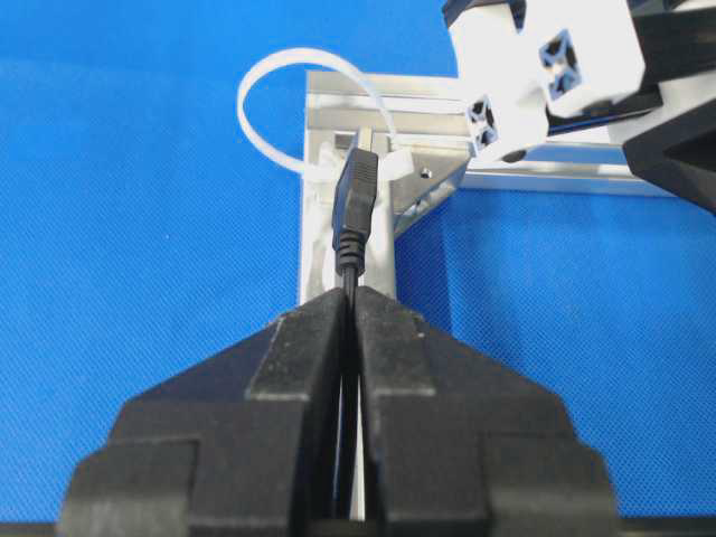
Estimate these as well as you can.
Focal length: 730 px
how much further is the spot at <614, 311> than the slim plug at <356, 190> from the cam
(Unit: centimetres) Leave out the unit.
10.0

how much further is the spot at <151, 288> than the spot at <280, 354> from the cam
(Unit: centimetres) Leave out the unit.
14.1

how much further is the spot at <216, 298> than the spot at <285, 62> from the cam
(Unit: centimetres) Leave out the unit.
5.8

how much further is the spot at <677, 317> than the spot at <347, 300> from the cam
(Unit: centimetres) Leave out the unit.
11.4

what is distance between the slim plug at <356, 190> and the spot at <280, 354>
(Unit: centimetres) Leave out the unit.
6.0

